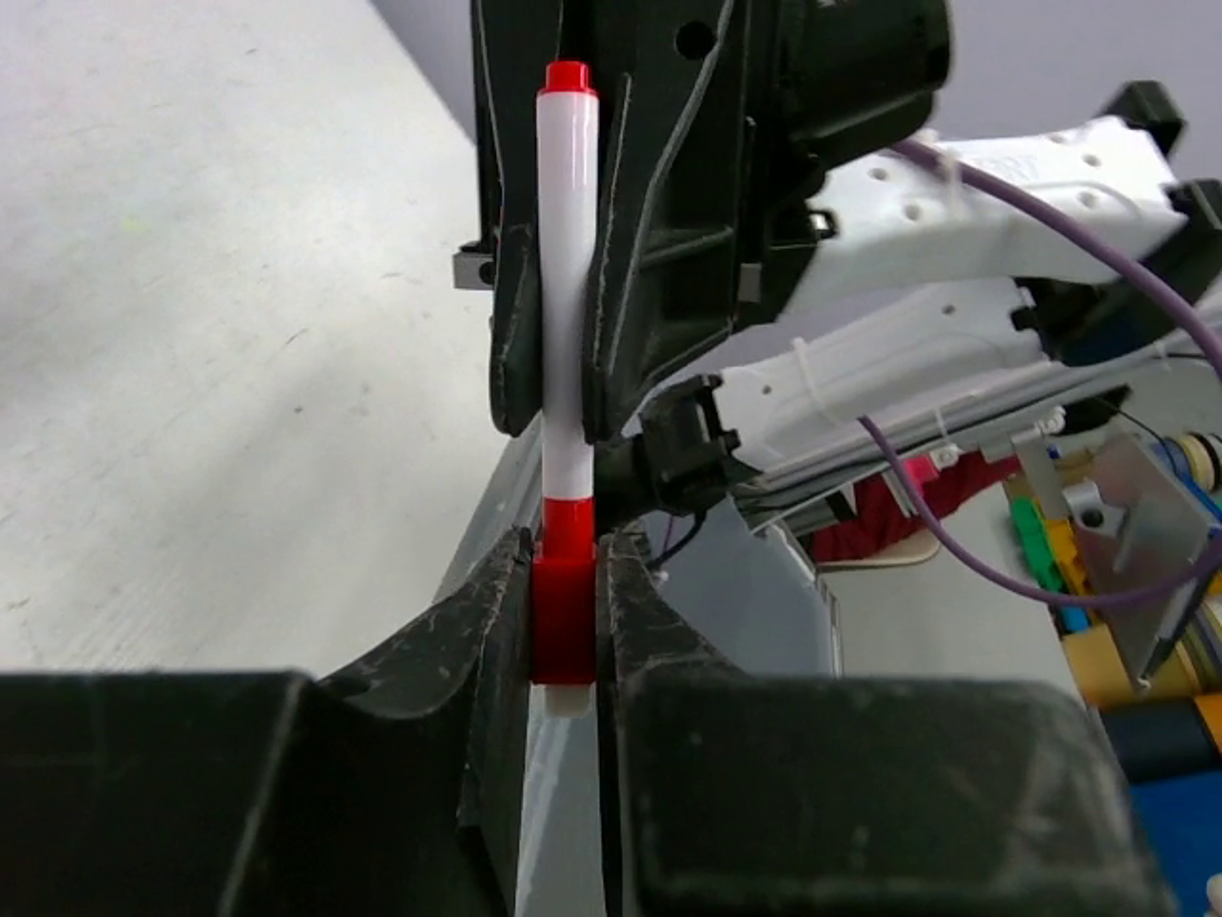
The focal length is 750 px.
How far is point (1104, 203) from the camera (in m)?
0.331
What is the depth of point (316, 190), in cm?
47.9
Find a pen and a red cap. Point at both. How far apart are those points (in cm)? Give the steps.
Pen: at (568, 287), depth ≈ 12.4 cm
Red cap: at (564, 608), depth ≈ 13.2 cm
Offset in the image plane ≈ 5.5 cm
Depth offset = 13.2 − 12.4 = 0.8 cm
Straight-line distance = √(offset in the image plane² + depth offset²) = √(5.5² + 0.8²) = 5.6 cm
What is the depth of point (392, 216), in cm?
53.9
